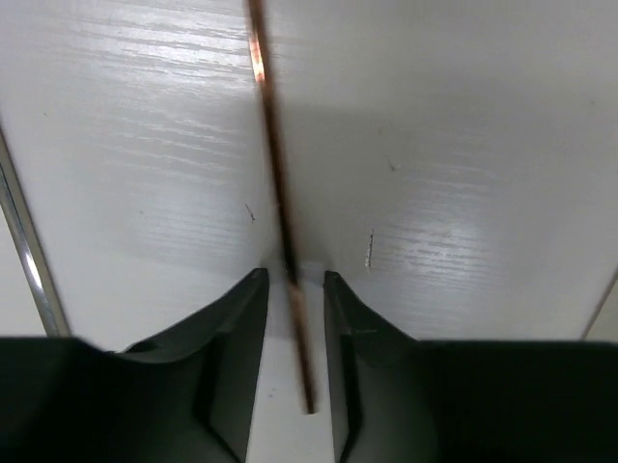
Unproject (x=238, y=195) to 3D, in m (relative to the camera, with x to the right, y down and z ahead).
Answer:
(-0.025, -0.014, 0.133)

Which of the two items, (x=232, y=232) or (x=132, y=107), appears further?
(x=232, y=232)

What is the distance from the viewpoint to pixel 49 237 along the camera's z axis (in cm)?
14.3

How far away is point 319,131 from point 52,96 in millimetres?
85

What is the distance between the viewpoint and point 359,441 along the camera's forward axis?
0.06 meters

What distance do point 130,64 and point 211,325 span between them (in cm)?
8.3

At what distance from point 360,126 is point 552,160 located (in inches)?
2.58

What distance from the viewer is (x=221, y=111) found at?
0.393ft

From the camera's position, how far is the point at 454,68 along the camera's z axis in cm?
11.2

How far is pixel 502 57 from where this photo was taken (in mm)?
111

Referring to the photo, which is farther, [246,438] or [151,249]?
[151,249]

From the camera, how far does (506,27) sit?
107 millimetres

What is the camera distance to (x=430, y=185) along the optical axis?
0.427 ft

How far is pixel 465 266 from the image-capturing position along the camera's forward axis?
14.6 cm

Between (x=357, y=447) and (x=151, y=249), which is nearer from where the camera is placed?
(x=357, y=447)

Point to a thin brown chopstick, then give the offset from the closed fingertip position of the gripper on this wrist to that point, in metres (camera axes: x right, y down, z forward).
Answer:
(273, 164), offset (-0.006, -0.040, -0.022)

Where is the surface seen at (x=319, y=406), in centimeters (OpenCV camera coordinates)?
(0.5, 8.5, 18.7)

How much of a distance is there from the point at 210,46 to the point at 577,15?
105 millimetres
